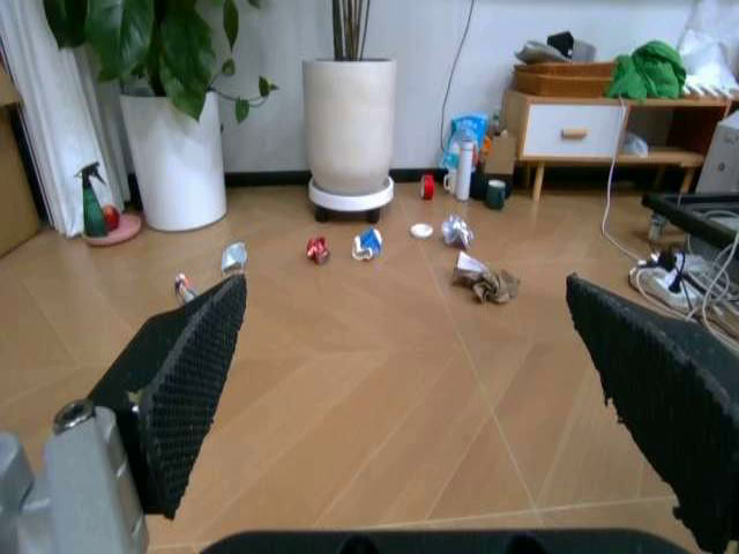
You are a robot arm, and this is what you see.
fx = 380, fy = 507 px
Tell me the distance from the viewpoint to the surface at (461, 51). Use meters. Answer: 1.95 meters
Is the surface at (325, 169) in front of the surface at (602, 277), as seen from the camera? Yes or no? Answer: No
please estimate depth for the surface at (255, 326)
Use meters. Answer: 1.08 meters
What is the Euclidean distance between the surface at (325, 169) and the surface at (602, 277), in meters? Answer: 1.12 meters
